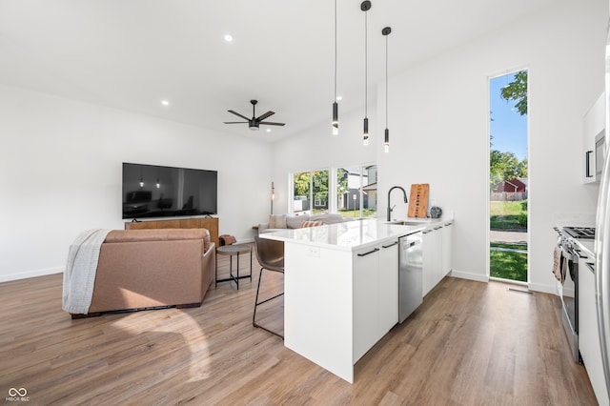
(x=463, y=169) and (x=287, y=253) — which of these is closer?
(x=287, y=253)

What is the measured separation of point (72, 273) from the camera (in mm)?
2457

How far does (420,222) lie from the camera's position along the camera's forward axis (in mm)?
3439

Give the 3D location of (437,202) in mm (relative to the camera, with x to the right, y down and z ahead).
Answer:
(2140, -8, 3939)

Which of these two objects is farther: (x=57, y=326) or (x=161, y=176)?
(x=161, y=176)

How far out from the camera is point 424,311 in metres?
2.64

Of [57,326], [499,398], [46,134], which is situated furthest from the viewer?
[46,134]

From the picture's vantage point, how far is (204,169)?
620cm

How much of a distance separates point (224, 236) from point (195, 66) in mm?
3782

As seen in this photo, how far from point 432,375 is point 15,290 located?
520cm

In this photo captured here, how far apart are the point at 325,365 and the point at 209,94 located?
463 cm

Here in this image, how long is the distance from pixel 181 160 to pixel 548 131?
6.61 m

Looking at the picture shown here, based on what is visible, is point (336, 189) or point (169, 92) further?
point (336, 189)

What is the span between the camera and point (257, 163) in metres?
7.37

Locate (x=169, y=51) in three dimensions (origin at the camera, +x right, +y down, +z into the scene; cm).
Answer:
(-183, -204, 328)

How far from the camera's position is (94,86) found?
13.0ft

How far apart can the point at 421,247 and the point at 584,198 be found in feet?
6.96

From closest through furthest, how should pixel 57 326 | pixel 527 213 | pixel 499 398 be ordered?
pixel 499 398 < pixel 57 326 < pixel 527 213

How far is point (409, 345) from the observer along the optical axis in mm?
2021

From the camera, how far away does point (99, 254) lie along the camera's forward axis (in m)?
2.50

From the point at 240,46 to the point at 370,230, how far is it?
2.96 meters

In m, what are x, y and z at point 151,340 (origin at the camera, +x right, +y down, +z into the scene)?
(-1.34, 1.20, 2.12)

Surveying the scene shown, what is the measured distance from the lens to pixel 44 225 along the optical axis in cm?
413
